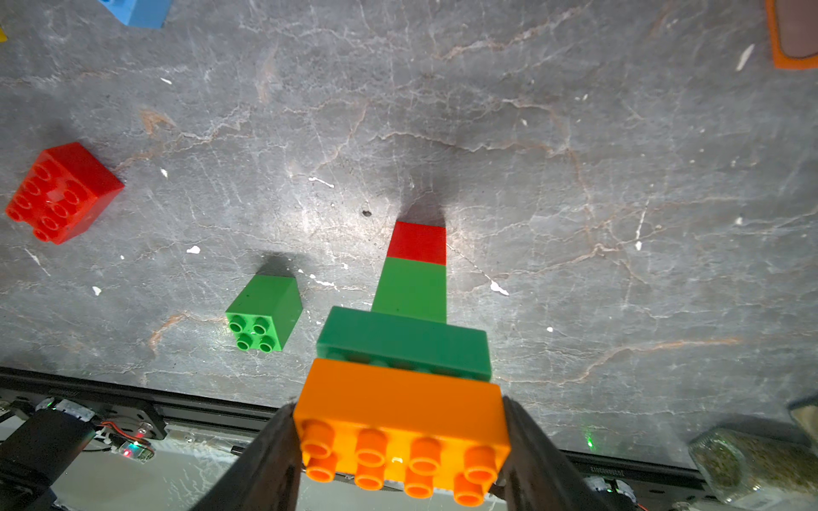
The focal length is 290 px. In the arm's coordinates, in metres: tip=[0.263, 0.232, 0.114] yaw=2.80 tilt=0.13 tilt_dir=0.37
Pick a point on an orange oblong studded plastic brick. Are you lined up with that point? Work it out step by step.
Orange oblong studded plastic brick: at (398, 411)
Where the gripper would land: (402, 418)
Gap right in the image ≈ -0.001 m
Gap up in the image ≈ 0.010 m
Image right, in the arm's axes = (cos(yaw), sin(yaw)) = (cos(2.80), sin(2.80)) = (-0.942, 0.335)
Image up, in the arm's axes = (-sin(yaw), cos(yaw)) = (-0.335, -0.942)
Move = gap right * image right + gap up * image up = -0.001 * (-0.942, 0.335) + 0.010 * (-0.335, -0.942) = (-0.002, -0.010) m
Goal = tip + move = (0.263, 0.232) + (-0.002, -0.010) = (0.261, 0.222) m
Length of the move = sqrt((-0.002)^2 + (-0.010)^2) = 0.010 m
Lined up (within 0.02 m)? 0.010 < 0.02, so yes
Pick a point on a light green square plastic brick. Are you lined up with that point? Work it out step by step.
Light green square plastic brick: at (411, 288)
Where the gripper would land: (402, 418)
Gap right in the image ≈ -0.001 m
Gap up in the image ≈ 0.009 m
Image right, in the arm's axes = (cos(yaw), sin(yaw)) = (cos(2.80), sin(2.80)) = (-0.942, 0.335)
Image up, in the arm's axes = (-sin(yaw), cos(yaw)) = (-0.335, -0.942)
Move = gap right * image right + gap up * image up = -0.001 * (-0.942, 0.335) + 0.009 * (-0.335, -0.942) = (-0.002, -0.009) m
Goal = tip + move = (0.263, 0.232) + (-0.002, -0.009) = (0.261, 0.223) m
Length of the move = sqrt((-0.002)^2 + (-0.009)^2) = 0.009 m
Lined up (within 0.02 m)? 0.009 < 0.02, so yes
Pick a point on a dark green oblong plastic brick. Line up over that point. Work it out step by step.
Dark green oblong plastic brick: at (402, 342)
Where the gripper would land: (402, 418)
Gap right in the image ≈ -0.002 m
Gap up in the image ≈ 0.012 m
Image right, in the arm's axes = (cos(yaw), sin(yaw)) = (cos(2.80), sin(2.80)) = (-0.942, 0.335)
Image up, in the arm's axes = (-sin(yaw), cos(yaw)) = (-0.335, -0.942)
Move = gap right * image right + gap up * image up = -0.002 * (-0.942, 0.335) + 0.012 * (-0.335, -0.942) = (-0.002, -0.012) m
Goal = tip + move = (0.263, 0.232) + (-0.002, -0.012) = (0.261, 0.220) m
Length of the move = sqrt((-0.002)^2 + (-0.012)^2) = 0.012 m
Lined up already (within 0.02 m)? 0.012 < 0.02, so yes
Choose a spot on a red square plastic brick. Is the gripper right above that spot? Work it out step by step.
Red square plastic brick: at (418, 241)
Where the gripper would land: (402, 418)
Gap right in the image ≈ -0.001 m
Gap up in the image ≈ 0.014 m
Image right, in the arm's axes = (cos(yaw), sin(yaw)) = (cos(2.80), sin(2.80)) = (-0.942, 0.335)
Image up, in the arm's axes = (-sin(yaw), cos(yaw)) = (-0.335, -0.942)
Move = gap right * image right + gap up * image up = -0.001 * (-0.942, 0.335) + 0.014 * (-0.335, -0.942) = (-0.004, -0.014) m
Goal = tip + move = (0.263, 0.232) + (-0.004, -0.014) = (0.259, 0.218) m
Length of the move = sqrt((-0.004)^2 + (-0.014)^2) = 0.015 m
Lined up (within 0.02 m)? 0.015 < 0.02, so yes
